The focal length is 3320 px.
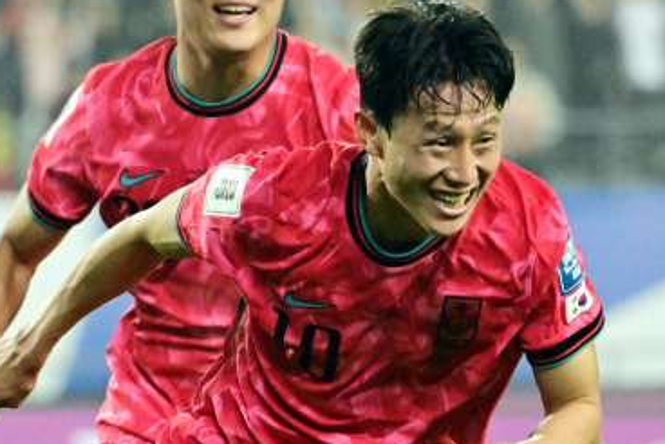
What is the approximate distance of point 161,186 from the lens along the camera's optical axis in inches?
347

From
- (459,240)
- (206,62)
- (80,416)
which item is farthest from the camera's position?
(80,416)

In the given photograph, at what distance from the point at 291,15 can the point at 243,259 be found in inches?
664

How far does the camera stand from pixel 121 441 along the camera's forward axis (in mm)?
8914

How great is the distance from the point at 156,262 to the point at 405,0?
3.27 ft

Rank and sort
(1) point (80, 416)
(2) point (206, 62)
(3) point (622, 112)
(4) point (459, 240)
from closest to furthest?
(4) point (459, 240) → (2) point (206, 62) → (1) point (80, 416) → (3) point (622, 112)

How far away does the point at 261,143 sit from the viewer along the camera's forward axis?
345 inches

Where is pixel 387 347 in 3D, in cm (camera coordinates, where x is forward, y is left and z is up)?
(736, -12, -28)

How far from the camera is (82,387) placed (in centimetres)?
2028

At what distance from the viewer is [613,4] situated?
80.6 ft

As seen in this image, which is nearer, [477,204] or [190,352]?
[477,204]

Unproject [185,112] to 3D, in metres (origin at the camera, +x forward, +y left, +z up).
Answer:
(8.85, 0.39, 0.29)

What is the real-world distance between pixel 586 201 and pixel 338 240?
14541mm

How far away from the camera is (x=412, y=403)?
24.5 ft

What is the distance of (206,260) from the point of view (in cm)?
801

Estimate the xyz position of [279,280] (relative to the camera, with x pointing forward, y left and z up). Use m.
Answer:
(7.41, 0.12, -0.13)

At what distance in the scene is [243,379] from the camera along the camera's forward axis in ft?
25.4

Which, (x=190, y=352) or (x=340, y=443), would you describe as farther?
(x=190, y=352)

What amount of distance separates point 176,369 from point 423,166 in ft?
7.32

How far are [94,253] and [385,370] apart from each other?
2.76 ft

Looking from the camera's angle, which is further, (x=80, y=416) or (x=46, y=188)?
(x=80, y=416)

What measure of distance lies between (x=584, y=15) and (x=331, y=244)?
17.2m

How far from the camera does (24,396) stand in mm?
8090
